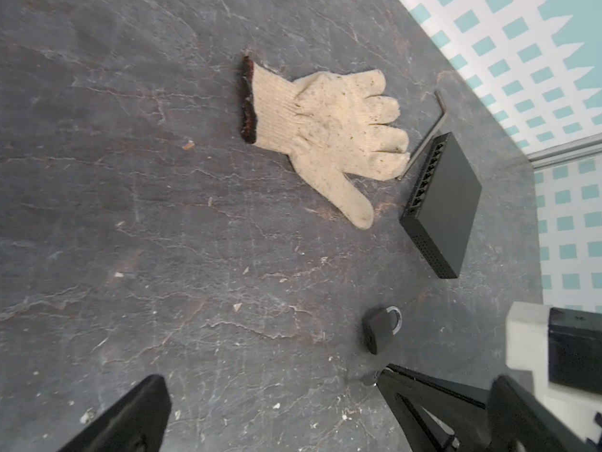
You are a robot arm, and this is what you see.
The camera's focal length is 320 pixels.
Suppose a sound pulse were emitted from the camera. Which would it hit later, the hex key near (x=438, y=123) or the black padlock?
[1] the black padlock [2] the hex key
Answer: [2] the hex key
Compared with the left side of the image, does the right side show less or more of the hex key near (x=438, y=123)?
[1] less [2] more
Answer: [2] more
